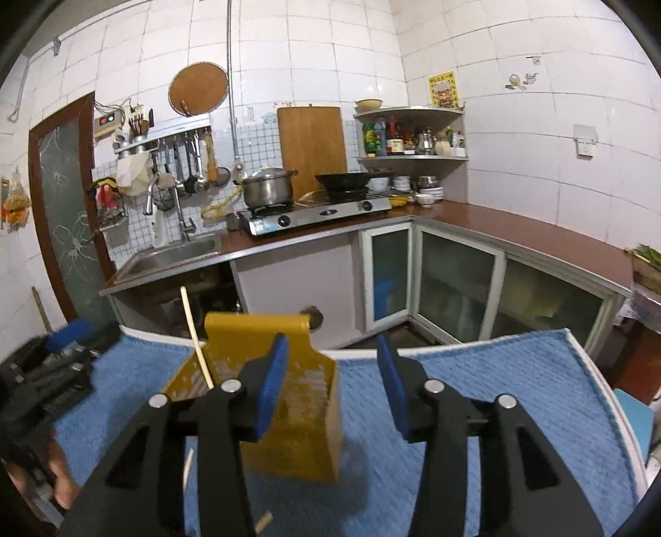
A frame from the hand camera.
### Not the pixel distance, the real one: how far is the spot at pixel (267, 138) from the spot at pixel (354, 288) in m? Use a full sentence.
From the spot at pixel (267, 138) to the spot at pixel (354, 288) it is 1.0 m.

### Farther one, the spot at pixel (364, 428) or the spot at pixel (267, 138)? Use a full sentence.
Ranking the spot at pixel (364, 428) and the spot at pixel (267, 138) by depth, the farther comes out as the spot at pixel (267, 138).

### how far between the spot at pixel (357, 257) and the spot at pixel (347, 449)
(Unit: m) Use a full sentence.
The distance from the spot at pixel (357, 257) to the spot at pixel (347, 449) is 1.0 m.

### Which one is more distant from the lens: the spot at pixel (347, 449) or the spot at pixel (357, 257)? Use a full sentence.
Checking the spot at pixel (347, 449) against the spot at pixel (357, 257), the farther from the camera turns out to be the spot at pixel (357, 257).

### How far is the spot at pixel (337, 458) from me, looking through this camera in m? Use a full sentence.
The spot at pixel (337, 458) has a depth from the camera of 0.2 m.

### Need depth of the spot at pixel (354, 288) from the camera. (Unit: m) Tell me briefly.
The spot at pixel (354, 288) sits 1.3 m from the camera.

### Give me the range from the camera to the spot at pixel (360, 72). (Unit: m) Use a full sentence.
The image puts the spot at pixel (360, 72) at a depth of 1.4 m.

